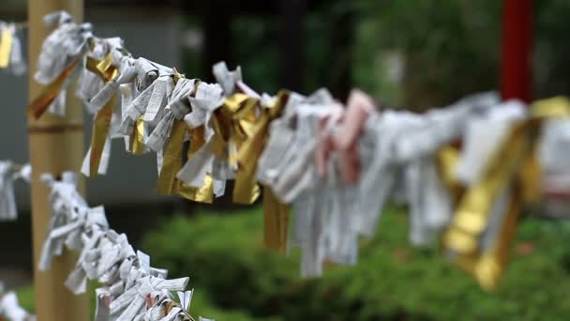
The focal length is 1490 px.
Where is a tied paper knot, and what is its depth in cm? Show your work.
Pixel: (202, 137)
Edges: (198, 187), (206, 84)
Size in pixels = sqrt((206 - 198)^2 + (187 - 84)^2) = 103 px
Physical size ≈ 8.0 cm
Distance = focal length * physical size / size in pixels = 1490 * 8.0 / 103 = 115.7 cm
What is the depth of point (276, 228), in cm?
132.2
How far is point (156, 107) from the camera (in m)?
1.076
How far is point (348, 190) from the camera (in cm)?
175.4
